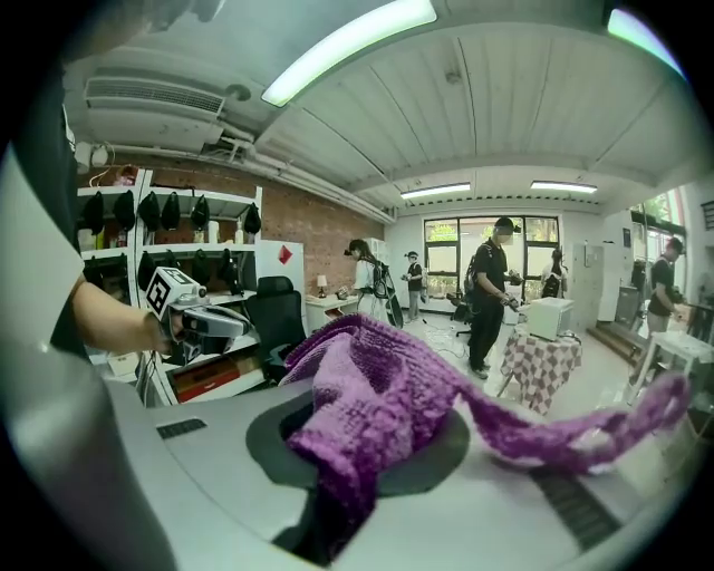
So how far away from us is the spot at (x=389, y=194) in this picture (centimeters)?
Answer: 380 cm
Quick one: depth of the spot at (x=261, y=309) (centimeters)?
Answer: 145 cm
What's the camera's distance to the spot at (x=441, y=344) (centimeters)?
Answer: 269 cm
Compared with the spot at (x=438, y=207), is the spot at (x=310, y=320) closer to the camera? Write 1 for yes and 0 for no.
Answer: 1
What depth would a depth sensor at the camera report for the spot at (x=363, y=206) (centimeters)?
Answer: 361 cm
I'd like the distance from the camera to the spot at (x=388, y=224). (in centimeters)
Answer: 510 cm
